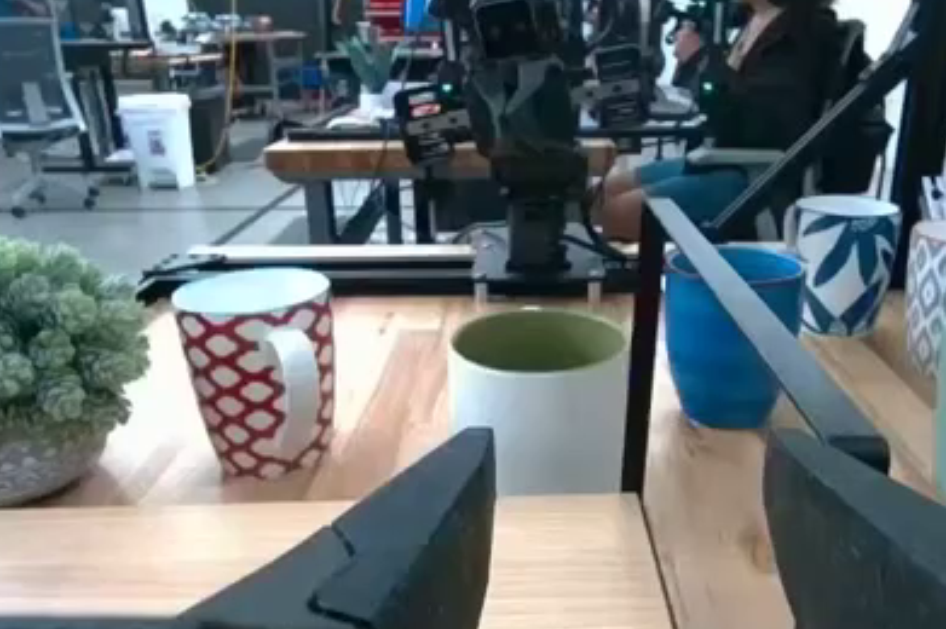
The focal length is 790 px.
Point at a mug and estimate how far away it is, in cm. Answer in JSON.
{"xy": [255, 313], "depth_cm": 40.1}
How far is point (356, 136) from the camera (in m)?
1.865
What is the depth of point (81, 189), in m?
4.564
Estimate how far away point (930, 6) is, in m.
0.681
